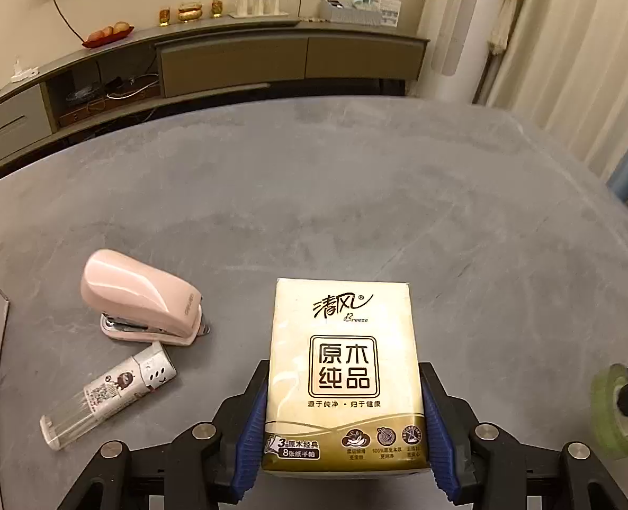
Taking the point at <225, 492> as the reference, the point at <252, 76> is farther away by 42.8 inches.
Comparing the point at <193, 316> with the point at <509, 234>, the object at greater depth is the point at <509, 234>.
Looking through the camera, the point at <212, 109> is about 13.0 inches away.
Along the camera's viewing axis, the point at <92, 181> is 9.3 inches out.
The distance between the camera and the point at <317, 471> comes out to 3.2 inches.
